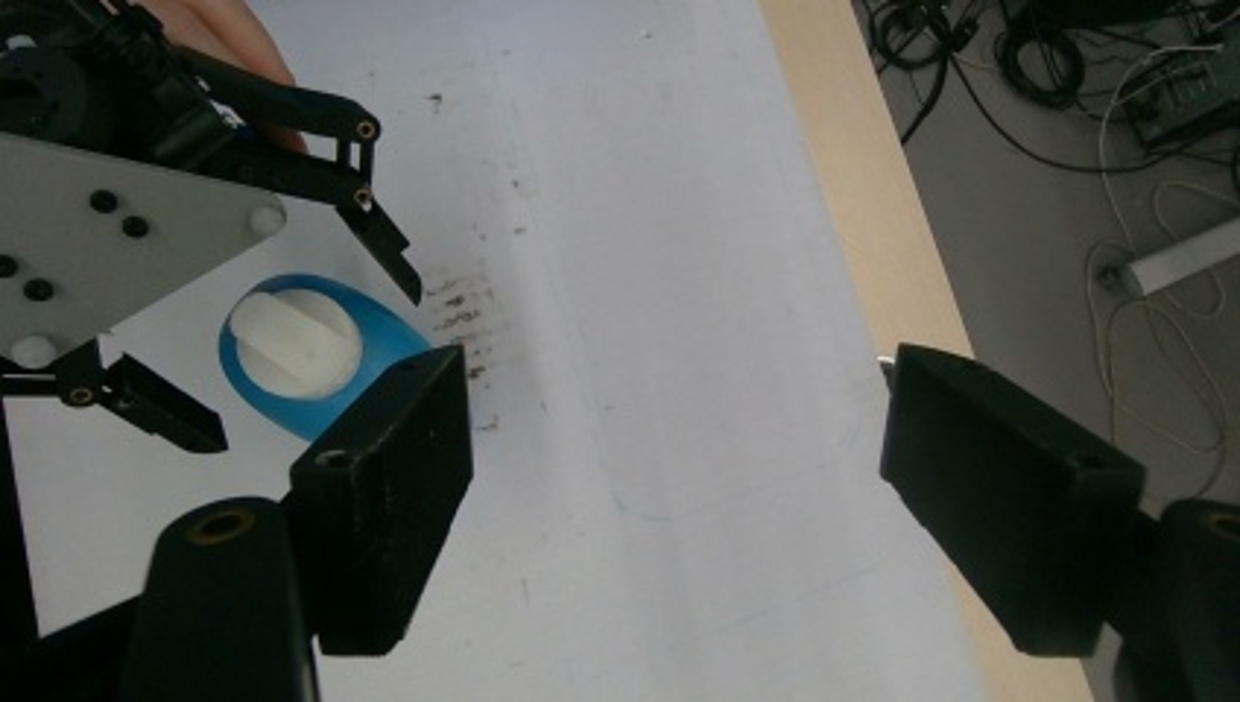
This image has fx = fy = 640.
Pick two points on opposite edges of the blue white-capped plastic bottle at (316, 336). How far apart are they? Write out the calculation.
True span ≈ 5.6 cm
Opposite edges: (242, 397), (367, 296)
Span in the image = √((367 − 242)² + (397 − 296)²) = 161 px
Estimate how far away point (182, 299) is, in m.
0.360
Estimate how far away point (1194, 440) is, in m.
1.292
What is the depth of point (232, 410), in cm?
35.6
